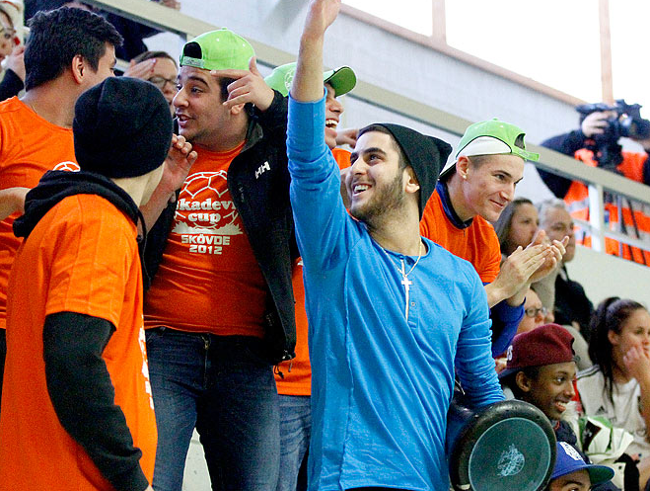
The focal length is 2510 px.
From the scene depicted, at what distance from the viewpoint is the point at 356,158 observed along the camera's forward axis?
5565 mm

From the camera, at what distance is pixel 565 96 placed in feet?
70.4

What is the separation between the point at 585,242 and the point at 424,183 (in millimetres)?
10593

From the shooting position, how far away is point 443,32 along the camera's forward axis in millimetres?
19577

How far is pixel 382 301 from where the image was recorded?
516 centimetres

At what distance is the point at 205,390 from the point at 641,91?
18242 mm

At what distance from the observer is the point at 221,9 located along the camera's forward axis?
16194mm

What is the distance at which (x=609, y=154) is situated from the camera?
14554mm

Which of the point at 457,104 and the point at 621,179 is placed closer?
the point at 621,179

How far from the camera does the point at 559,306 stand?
39.1 ft

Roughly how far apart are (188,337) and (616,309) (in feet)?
17.5

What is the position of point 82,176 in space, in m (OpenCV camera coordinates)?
(-0.42, -0.12, 4.38)

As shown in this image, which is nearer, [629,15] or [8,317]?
[8,317]

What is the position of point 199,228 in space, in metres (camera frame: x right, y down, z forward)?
(-0.29, -0.04, 5.79)

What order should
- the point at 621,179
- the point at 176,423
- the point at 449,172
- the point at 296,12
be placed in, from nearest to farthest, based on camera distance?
the point at 176,423
the point at 449,172
the point at 621,179
the point at 296,12

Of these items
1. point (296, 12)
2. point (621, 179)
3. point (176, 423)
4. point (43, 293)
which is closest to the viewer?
point (43, 293)

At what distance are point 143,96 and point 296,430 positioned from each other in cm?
178

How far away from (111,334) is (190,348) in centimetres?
137

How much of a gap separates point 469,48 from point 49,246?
16.1 m

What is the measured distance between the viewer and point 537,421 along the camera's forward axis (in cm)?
520

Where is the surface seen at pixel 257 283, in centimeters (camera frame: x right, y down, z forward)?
(-15, 9, 578)

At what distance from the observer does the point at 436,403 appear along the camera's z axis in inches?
204

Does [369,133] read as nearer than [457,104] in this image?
Yes
